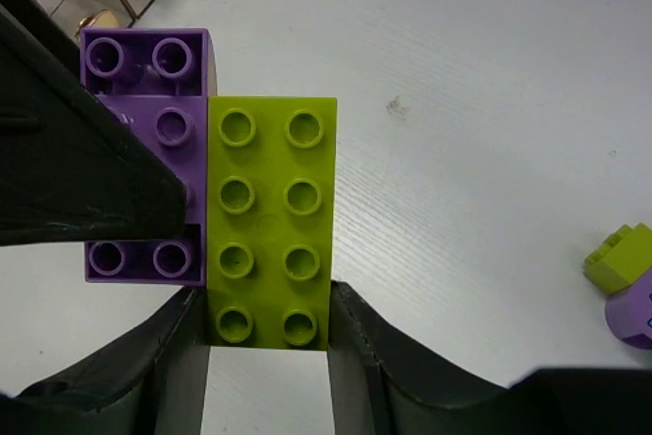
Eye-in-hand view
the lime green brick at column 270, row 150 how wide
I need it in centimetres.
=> approx. 3.0 cm
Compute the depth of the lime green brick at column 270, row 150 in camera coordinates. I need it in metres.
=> approx. 0.126 m
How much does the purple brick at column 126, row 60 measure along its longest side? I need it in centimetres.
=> approx. 3.1 cm
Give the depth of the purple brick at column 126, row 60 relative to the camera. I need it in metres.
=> approx. 0.123 m
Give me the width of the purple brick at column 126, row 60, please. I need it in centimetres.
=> approx. 1.5 cm
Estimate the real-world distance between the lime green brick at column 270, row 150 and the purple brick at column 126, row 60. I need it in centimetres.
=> approx. 4.0 cm
